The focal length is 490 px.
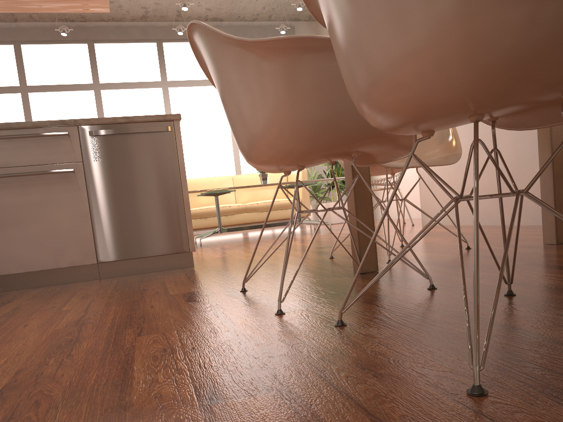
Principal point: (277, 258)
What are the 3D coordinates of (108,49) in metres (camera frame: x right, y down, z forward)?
(-2.60, -3.20, 7.42)

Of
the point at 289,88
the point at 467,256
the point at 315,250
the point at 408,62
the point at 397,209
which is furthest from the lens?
the point at 315,250

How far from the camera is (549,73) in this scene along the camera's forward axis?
747mm

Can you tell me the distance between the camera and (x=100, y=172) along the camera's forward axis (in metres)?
2.72

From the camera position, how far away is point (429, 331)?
102 cm

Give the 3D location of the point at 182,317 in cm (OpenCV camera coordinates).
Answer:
(-28, 18, 144)

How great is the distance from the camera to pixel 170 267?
288 cm

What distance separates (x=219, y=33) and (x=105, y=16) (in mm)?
7028

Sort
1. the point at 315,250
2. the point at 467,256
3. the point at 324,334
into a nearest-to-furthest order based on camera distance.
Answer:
the point at 324,334 < the point at 467,256 < the point at 315,250

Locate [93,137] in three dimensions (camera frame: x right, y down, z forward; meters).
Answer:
(-1.02, -0.67, 2.70)

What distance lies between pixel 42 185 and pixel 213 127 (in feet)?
18.2

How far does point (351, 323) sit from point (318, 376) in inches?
13.8

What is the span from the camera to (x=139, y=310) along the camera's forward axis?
162cm

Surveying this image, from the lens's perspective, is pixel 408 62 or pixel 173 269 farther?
pixel 173 269

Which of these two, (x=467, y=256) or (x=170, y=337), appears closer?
(x=170, y=337)

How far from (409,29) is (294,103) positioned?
0.61 metres

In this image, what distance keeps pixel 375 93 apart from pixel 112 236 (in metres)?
2.21

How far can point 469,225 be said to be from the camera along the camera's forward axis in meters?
3.93

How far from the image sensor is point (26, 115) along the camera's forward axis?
23.6 ft

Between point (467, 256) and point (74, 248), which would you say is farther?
point (74, 248)

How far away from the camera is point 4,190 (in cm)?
260

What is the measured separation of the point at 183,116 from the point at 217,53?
22.1 feet

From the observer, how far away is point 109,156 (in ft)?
8.94
